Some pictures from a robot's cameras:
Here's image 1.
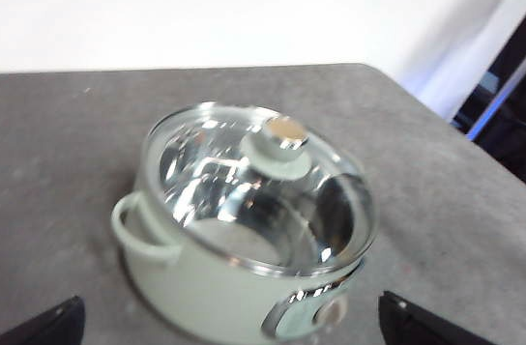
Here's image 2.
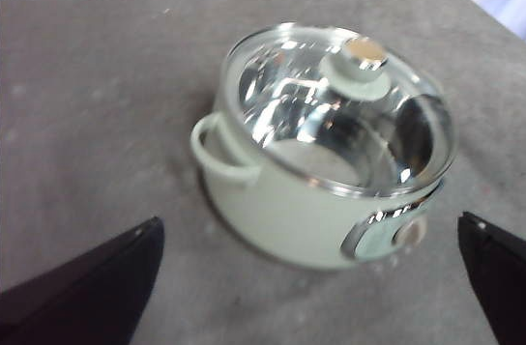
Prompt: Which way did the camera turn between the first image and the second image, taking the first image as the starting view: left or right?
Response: left

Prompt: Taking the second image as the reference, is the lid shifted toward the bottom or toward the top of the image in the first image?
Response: toward the bottom

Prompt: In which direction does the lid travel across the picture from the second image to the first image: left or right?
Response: left

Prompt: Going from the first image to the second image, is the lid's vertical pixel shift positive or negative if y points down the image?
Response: negative

